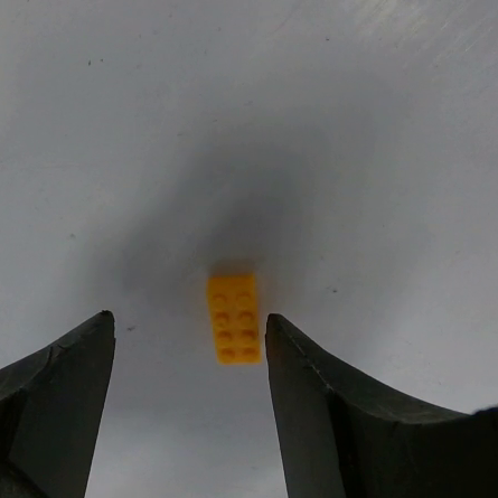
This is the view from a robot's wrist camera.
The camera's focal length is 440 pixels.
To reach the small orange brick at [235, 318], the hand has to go right.
